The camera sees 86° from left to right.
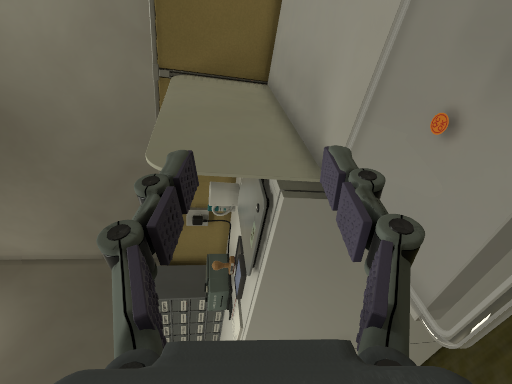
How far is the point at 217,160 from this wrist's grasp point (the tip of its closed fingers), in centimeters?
26.1

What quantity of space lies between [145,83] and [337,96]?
133.6 cm

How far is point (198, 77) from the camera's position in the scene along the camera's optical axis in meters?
0.73

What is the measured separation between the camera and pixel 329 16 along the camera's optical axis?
1.337 ft

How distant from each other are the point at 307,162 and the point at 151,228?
35.9cm

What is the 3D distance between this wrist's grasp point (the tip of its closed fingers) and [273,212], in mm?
345

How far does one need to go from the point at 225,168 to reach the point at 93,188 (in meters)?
1.71

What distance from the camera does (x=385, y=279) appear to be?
0.08m

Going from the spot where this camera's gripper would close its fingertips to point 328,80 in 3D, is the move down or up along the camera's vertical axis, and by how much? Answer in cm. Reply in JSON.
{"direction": "up", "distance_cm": 15.9}

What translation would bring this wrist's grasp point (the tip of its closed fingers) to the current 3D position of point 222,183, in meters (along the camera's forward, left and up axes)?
(0.735, 0.109, 0.021)

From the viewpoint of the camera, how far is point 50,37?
1.25m

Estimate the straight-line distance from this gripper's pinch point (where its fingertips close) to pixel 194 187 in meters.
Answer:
0.04

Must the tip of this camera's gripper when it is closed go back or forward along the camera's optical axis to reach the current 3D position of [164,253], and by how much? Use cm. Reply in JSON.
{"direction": "back", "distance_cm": 3.4}

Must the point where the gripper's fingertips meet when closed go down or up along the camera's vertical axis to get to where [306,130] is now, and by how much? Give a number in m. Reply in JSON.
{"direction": "up", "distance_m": 0.102}

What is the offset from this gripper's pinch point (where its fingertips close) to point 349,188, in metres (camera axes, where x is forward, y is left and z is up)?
(-0.028, -0.037, -0.005)

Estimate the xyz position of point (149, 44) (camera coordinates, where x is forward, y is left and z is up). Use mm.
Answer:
(1326, 520, 720)

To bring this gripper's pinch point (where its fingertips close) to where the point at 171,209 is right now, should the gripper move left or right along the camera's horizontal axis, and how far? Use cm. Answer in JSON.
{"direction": "left", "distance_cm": 3.6}

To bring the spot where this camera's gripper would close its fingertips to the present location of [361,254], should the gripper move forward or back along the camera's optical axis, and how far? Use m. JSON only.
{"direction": "back", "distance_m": 0.035}

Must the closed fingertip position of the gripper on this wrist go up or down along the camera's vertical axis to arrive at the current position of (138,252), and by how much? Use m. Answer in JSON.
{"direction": "down", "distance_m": 0.026}

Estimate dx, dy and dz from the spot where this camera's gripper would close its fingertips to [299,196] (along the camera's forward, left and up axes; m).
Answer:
(0.304, -0.070, -0.014)
